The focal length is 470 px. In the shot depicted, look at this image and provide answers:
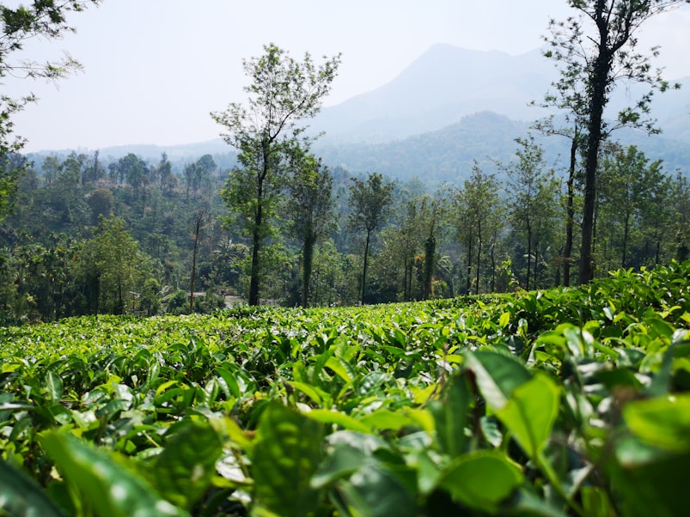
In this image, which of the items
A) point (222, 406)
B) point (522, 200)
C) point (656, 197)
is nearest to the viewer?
point (222, 406)

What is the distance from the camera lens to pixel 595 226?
38.2 metres

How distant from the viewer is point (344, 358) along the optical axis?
1.63 m

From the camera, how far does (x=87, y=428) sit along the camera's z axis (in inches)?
41.2

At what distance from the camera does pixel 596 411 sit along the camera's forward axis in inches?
29.4

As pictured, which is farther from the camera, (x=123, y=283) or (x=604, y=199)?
(x=123, y=283)

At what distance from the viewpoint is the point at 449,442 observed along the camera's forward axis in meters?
0.62

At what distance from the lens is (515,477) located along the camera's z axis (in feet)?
1.59

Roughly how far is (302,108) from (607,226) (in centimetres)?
3076

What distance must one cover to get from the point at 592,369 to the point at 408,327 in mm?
2330

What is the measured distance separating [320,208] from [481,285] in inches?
1236

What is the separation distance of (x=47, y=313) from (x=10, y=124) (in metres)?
42.8

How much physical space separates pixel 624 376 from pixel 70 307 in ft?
192

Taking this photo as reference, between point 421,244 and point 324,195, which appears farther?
point 421,244

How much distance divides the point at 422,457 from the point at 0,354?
547 cm

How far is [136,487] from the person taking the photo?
1.50ft

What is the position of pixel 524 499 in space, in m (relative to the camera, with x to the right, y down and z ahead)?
(0.17, 0.23, 0.47)

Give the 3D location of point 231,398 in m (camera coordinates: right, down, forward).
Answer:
(-0.33, 0.41, 1.39)

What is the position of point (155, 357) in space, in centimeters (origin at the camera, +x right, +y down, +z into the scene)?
(-86, 45, 211)

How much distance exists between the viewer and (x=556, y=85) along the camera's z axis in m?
17.1

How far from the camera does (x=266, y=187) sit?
21204mm

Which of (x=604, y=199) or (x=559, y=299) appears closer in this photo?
(x=559, y=299)

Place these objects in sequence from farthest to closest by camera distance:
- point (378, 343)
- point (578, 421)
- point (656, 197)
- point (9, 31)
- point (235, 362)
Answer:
1. point (656, 197)
2. point (9, 31)
3. point (378, 343)
4. point (235, 362)
5. point (578, 421)
